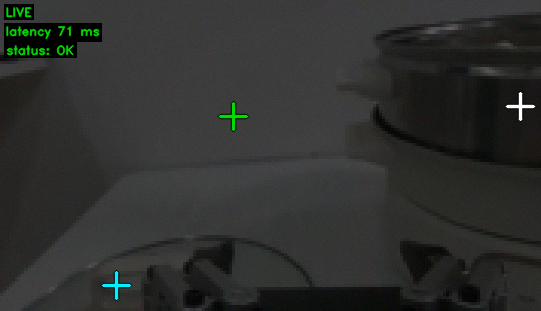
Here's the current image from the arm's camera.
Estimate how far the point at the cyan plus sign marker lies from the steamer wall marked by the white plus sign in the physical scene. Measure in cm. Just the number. 34.8
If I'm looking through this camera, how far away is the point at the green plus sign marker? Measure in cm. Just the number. 71.0
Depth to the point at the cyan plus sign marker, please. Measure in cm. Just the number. 37.5
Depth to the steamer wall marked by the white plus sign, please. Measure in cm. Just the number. 23.9
